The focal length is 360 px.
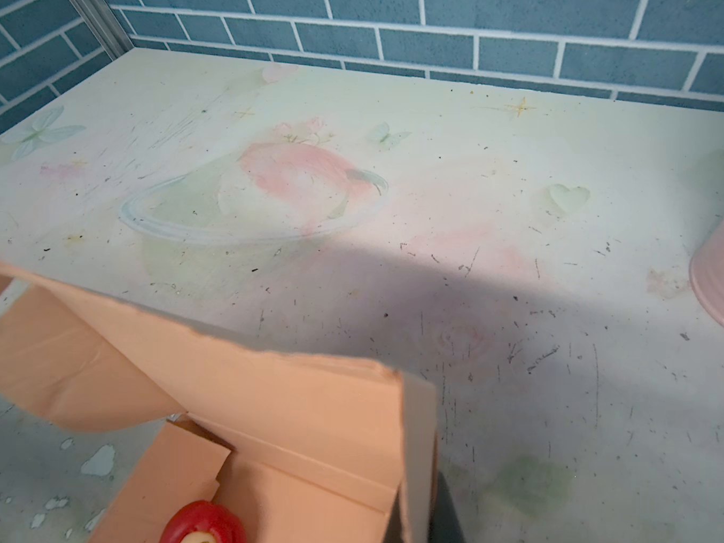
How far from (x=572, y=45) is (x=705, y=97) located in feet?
0.459

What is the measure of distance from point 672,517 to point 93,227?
51.7cm

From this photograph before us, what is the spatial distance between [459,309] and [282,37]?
47.4 cm

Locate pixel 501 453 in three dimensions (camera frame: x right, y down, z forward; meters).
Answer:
(0.082, 0.099, 0.196)

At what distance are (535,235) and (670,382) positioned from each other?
0.133m

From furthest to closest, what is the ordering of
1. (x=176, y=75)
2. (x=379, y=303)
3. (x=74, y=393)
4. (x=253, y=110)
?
(x=176, y=75)
(x=253, y=110)
(x=379, y=303)
(x=74, y=393)

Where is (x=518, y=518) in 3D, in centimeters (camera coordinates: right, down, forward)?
(8.3, 12.2, 17.7)

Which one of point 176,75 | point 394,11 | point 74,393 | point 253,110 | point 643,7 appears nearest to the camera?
point 74,393

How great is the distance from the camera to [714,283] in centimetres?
20.2

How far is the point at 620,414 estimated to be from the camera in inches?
7.48

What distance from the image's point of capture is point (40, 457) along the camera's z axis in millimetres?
270

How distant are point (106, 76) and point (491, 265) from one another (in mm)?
674

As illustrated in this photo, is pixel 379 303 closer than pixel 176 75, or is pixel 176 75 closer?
pixel 379 303

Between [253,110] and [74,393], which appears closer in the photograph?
[74,393]

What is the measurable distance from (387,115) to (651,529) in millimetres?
410

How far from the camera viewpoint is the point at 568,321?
23.1 cm

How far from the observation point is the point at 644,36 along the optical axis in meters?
0.314

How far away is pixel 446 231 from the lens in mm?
302

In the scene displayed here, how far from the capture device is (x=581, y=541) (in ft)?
0.538

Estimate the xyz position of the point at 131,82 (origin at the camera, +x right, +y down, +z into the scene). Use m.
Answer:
(-0.334, -0.261, 0.610)

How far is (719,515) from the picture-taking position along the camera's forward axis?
153mm

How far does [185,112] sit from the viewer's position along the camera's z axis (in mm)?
523

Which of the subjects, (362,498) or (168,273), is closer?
(362,498)
